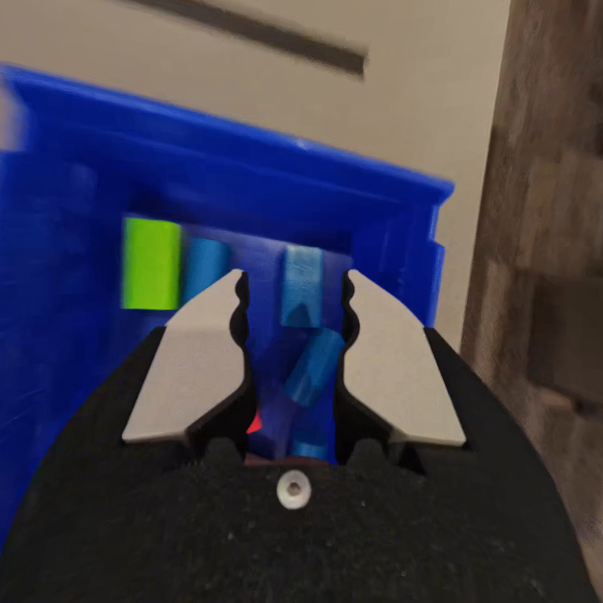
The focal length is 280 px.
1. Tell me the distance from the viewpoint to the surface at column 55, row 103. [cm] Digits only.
12.0
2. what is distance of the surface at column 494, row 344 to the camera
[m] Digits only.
1.085
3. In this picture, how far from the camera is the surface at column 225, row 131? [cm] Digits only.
12.9
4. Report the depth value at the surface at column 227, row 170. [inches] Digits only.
6.3
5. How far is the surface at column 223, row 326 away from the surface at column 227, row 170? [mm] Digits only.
111
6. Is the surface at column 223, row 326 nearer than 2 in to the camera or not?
no
